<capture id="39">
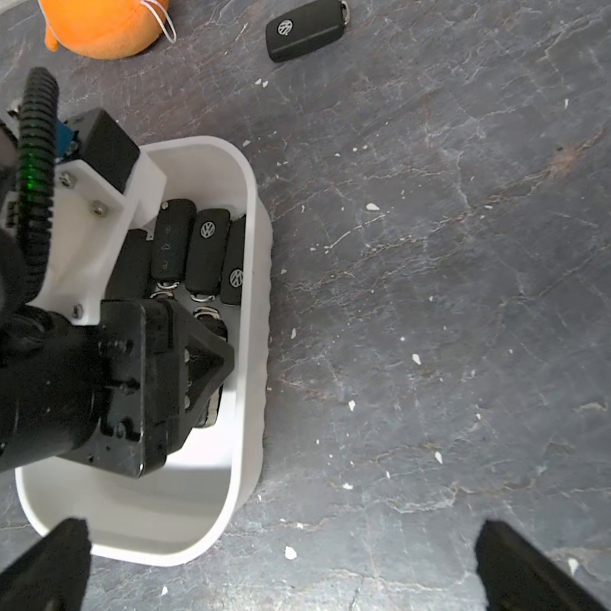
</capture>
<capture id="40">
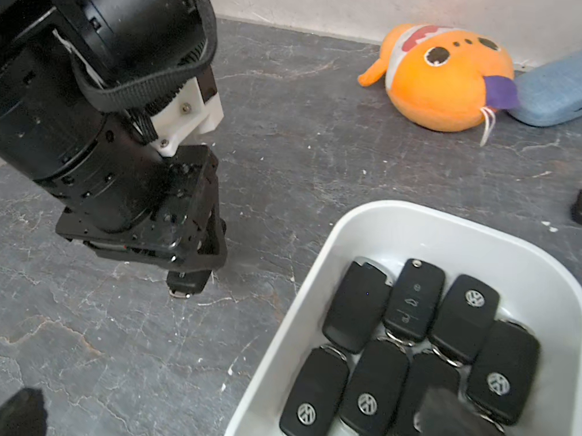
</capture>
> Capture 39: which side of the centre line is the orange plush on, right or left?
Left.
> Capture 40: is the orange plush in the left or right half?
Right.
